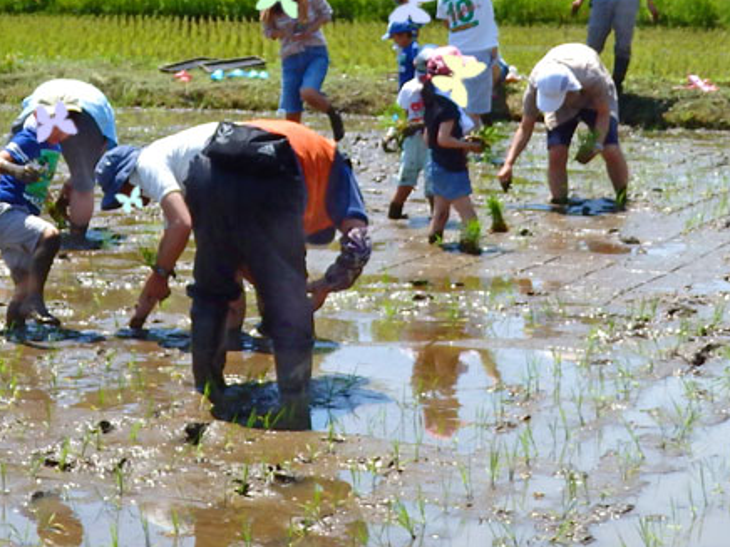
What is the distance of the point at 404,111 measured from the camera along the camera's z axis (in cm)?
1065

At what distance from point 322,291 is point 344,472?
1.28 metres

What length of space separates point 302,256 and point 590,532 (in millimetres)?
1909

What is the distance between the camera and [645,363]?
7.59m

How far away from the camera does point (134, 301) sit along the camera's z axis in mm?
9159

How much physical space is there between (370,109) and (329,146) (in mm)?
10081

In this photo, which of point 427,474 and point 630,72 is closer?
point 427,474

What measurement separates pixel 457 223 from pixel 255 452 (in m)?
5.06

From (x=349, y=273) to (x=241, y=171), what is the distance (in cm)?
83

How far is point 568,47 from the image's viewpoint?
1135cm

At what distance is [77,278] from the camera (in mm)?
9751

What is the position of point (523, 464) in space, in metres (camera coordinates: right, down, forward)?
(0.58, 0.69, 6.19)

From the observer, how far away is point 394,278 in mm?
9645

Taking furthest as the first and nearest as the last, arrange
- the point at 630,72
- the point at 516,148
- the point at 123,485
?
1. the point at 630,72
2. the point at 516,148
3. the point at 123,485

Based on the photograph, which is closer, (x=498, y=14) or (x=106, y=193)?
(x=106, y=193)

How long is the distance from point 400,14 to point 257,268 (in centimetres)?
433

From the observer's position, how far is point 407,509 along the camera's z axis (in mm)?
5754

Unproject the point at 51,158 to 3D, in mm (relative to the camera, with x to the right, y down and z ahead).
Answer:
(-1669, -617, 9155)

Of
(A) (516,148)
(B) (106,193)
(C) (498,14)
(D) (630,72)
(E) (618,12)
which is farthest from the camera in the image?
(C) (498,14)

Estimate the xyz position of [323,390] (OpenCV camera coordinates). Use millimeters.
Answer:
(-174, 501, 7318)

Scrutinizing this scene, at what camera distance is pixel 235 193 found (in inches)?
262

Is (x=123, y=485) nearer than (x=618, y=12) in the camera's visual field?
Yes

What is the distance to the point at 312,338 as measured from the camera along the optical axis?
268 inches
